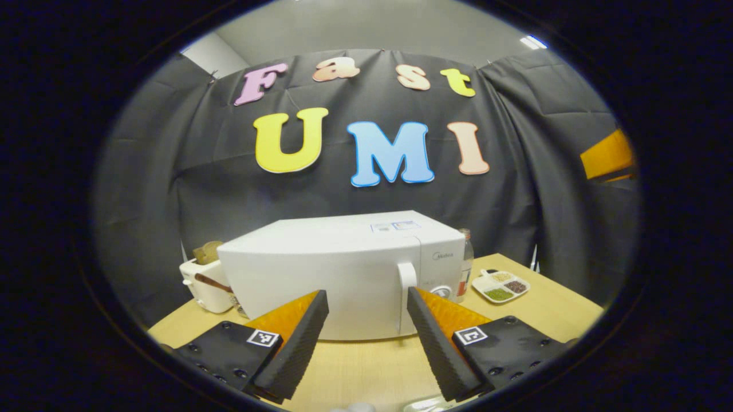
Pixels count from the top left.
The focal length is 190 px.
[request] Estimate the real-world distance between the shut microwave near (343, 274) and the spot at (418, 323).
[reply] Around 168 mm
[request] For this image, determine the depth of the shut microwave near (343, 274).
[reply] Around 256 mm
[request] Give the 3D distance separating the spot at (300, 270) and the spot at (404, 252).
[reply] Around 161 mm
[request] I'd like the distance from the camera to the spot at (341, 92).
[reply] Around 708 mm
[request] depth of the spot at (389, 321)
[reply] Around 275 mm
